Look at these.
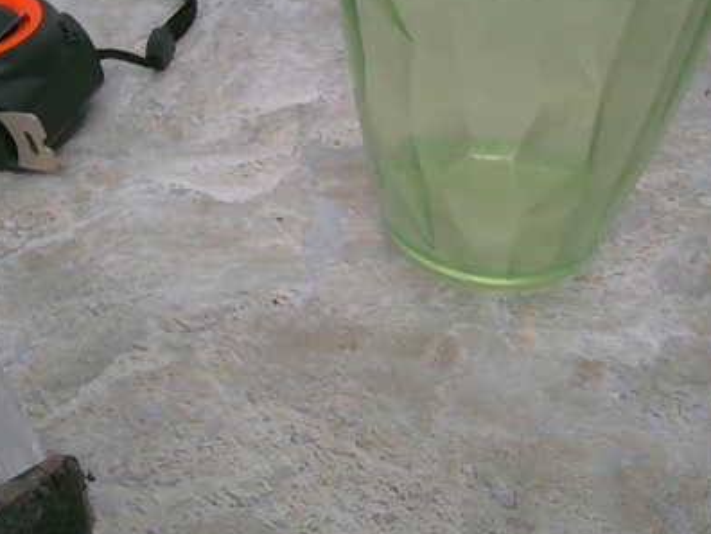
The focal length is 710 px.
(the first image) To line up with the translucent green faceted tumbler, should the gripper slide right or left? right
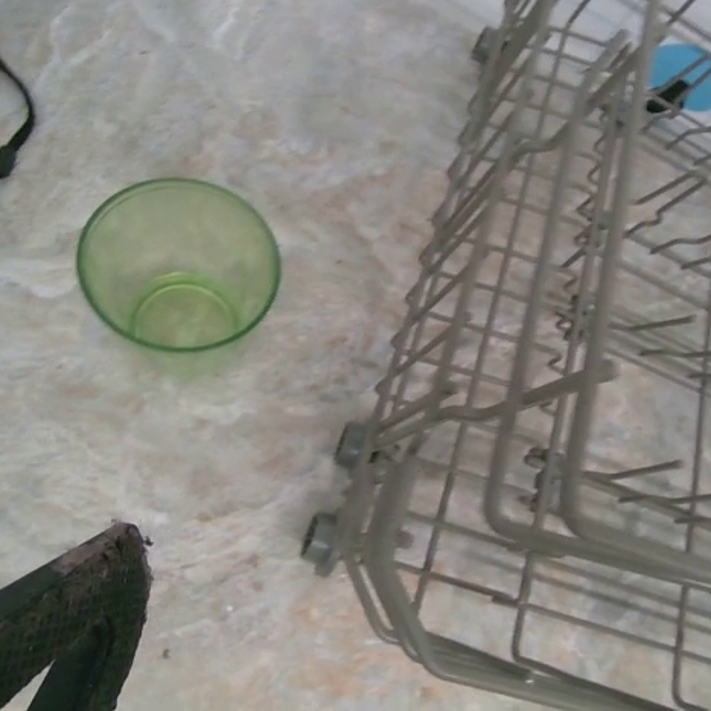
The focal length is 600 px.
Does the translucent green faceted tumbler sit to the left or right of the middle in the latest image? left
